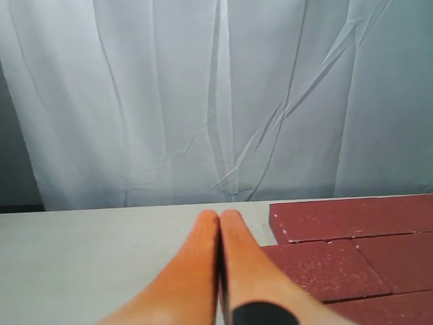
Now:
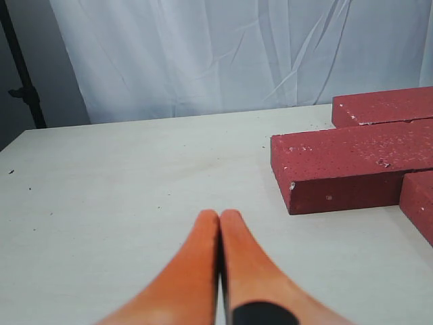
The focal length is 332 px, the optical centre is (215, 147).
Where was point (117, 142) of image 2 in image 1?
[68, 237]
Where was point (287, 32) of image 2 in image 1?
[233, 139]
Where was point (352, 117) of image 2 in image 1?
[284, 232]
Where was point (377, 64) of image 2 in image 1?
[307, 168]
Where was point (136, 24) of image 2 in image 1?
[97, 122]
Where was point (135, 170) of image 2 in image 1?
[85, 277]
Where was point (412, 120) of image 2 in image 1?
[330, 240]
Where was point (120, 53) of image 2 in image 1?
[78, 145]
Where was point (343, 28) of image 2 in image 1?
[280, 138]
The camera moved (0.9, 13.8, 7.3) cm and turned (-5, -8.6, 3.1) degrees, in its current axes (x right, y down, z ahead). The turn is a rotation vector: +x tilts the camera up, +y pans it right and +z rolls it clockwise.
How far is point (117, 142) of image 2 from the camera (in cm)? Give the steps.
Match in image 1: (68, 237)
Lens distortion: small
With the camera's turn undone = (68, 237) rotated by (5, 8.6, -3.1) degrees = (130, 209)
Parallax in y = 209 − 142 = 67 px
Pixels from centre = 209 − 147 = 62 px
Depth = (focal length × move down − pixels from centre × move ahead) / parallax = (332 × 13.8 − 62 × 7.3) / 67 = (4581.6 − 452.6) / 67 = 4129 / 67 = 61.6 cm
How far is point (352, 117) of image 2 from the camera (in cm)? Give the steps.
Match in image 1: (284, 232)
Lens distortion: small
With the camera's turn undone = (284, 232) rotated by (5, 8.6, -3.1) degrees = (340, 199)
Parallax in y = 199 − 117 = 82 px
Pixels from centre = 199 − 147 = 52 px
Depth = (focal length × move down − pixels from centre × move ahead) / parallax = (332 × 13.8 − 52 × 7.3) / 82 = (4581.6 − 379.6) / 82 = 4202 / 82 = 51.2 cm
